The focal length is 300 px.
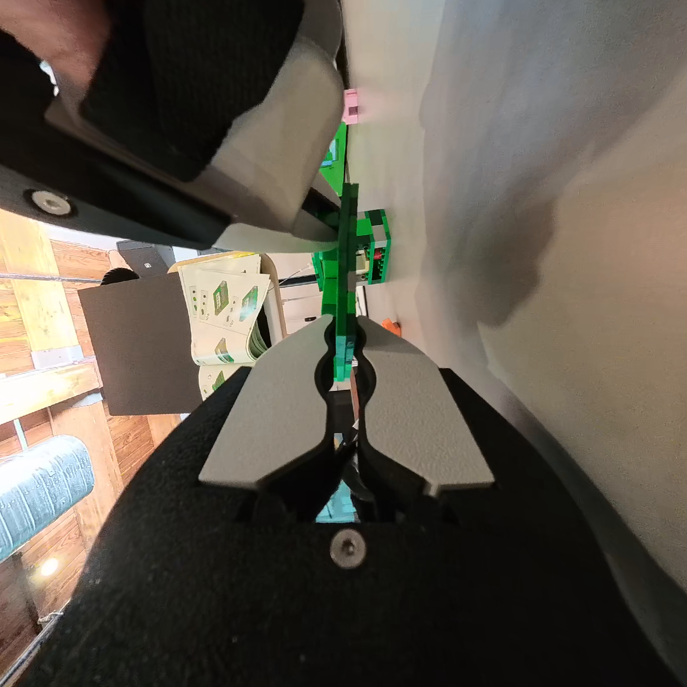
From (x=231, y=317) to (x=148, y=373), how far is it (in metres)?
0.28

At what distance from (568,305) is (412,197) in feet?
0.41

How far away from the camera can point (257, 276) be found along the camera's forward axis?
49.5cm

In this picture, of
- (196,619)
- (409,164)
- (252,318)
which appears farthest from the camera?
(252,318)

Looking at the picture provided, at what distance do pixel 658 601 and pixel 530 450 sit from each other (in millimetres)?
30

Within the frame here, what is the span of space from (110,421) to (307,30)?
4.34 m

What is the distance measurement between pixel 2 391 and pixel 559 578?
281.4cm

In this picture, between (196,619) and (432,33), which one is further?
(432,33)

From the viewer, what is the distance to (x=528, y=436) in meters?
0.09

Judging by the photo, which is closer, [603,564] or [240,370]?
[603,564]

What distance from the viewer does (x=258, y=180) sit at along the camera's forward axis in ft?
0.28

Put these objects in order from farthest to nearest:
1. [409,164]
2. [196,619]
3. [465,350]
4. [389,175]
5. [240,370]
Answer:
[389,175] → [409,164] → [465,350] → [240,370] → [196,619]

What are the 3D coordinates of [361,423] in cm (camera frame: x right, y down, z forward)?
(0.5, 2.0, 7.7)

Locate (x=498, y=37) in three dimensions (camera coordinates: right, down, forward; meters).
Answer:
(0.040, -0.079, 0.076)

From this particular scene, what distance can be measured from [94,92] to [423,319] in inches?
6.23

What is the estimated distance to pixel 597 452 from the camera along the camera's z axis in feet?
0.21

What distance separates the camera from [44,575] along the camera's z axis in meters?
2.50

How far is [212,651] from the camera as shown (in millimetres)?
40

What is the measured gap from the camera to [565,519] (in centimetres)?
5.8

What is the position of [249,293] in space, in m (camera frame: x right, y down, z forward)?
(-0.156, -0.085, 0.498)

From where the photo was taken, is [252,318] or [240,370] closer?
[240,370]

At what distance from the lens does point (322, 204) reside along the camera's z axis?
0.12 meters

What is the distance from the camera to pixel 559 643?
0.134 feet
